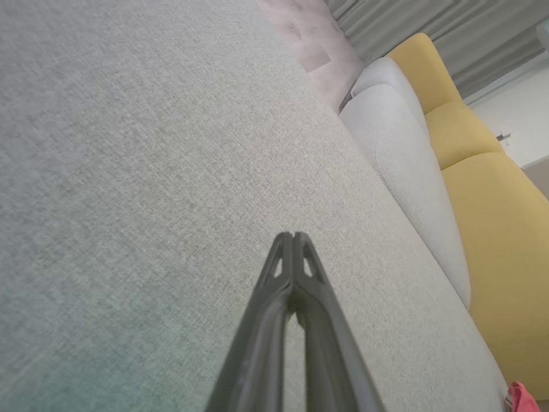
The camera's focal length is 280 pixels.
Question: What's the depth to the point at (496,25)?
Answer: About 2.63 m.

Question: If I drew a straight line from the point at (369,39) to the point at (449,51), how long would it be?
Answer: About 0.86 m.

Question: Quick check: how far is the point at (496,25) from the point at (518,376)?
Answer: About 3.39 m.

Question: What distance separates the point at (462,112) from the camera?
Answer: About 1.96 m.

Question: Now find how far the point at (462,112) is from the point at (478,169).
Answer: About 0.91 m.

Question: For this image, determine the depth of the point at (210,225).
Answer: About 0.15 m.

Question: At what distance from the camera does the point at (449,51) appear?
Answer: About 2.88 m.

